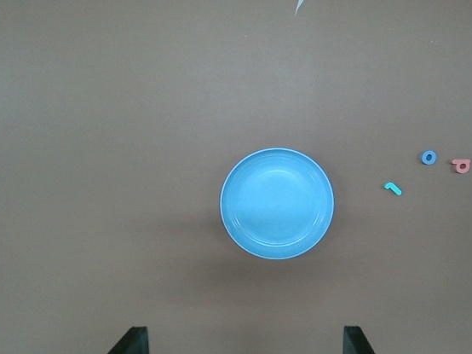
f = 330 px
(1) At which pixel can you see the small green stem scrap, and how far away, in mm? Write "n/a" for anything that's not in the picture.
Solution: n/a
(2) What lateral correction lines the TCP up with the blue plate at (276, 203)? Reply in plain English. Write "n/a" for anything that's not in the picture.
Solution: That's 25 millimetres right.
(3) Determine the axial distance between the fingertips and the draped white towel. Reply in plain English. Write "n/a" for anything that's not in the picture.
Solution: n/a
